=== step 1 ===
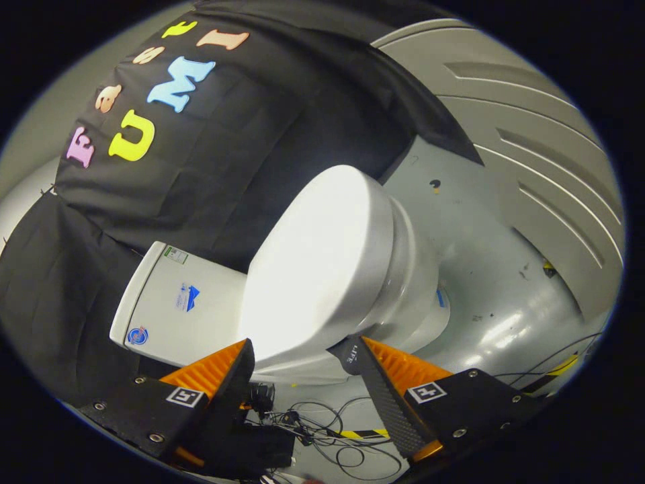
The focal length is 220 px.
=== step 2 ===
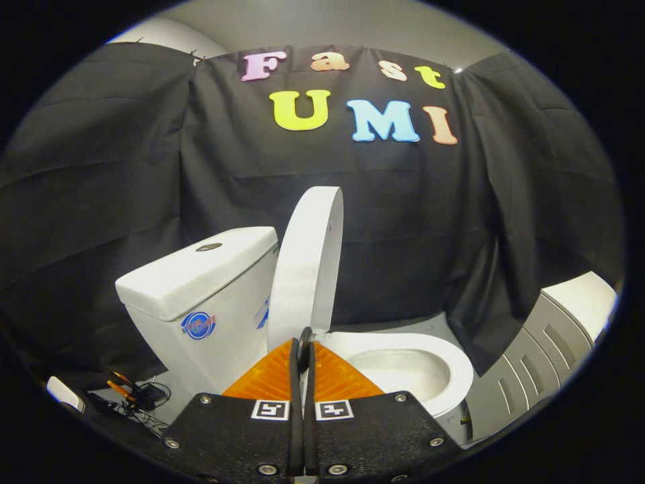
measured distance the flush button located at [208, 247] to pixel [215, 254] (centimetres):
6.6
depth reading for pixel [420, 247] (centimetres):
105.3
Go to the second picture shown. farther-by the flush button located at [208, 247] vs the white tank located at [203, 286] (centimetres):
11.6
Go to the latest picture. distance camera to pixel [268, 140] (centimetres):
95.9
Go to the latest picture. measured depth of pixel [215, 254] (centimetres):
29.0
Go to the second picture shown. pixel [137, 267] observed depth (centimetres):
67.5
